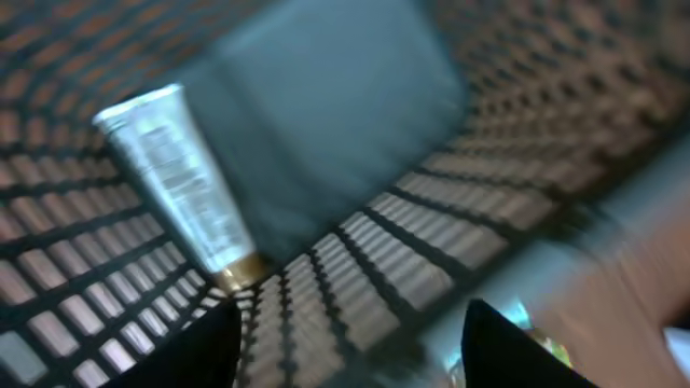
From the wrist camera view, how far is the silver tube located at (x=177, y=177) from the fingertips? About 28.2 cm
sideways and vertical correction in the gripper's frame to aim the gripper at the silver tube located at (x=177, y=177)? Left: 15.7 cm, then down: 5.6 cm
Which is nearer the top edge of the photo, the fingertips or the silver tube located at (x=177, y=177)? The silver tube located at (x=177, y=177)
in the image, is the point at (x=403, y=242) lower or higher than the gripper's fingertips Higher
